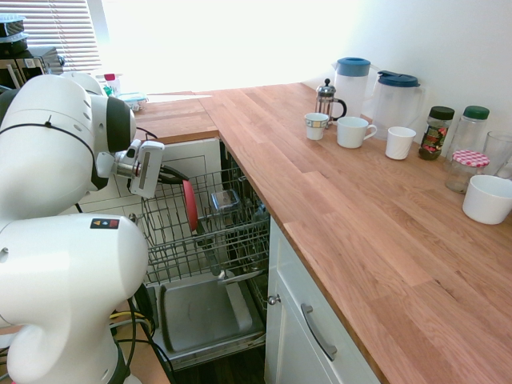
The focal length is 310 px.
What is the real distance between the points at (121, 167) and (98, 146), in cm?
11.7
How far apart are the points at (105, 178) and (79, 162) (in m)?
0.16
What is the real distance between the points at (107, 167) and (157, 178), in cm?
17.9
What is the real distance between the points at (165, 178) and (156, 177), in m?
0.03
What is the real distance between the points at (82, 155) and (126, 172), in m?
0.26
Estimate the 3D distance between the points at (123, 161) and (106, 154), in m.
0.09
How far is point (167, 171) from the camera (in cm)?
105.2
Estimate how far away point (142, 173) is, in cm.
104.3
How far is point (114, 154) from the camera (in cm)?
93.7
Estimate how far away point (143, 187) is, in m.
1.07
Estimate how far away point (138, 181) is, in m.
1.06
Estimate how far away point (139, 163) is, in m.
1.02
